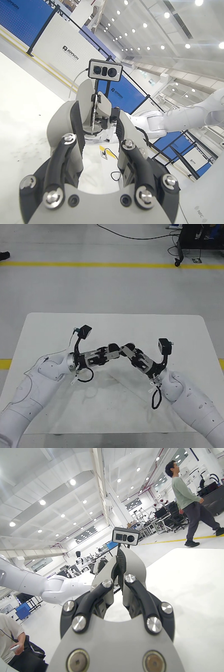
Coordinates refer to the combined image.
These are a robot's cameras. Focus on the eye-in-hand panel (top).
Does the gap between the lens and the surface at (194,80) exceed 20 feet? No
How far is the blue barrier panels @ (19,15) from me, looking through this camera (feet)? Looks like 7.0 feet.
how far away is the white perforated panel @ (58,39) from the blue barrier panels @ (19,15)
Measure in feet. Estimated: 2.7 feet.
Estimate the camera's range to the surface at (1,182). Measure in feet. The depth is 0.6 feet.
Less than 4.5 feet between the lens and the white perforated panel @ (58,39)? No
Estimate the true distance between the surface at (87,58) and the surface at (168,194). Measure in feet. Around 9.6 feet.
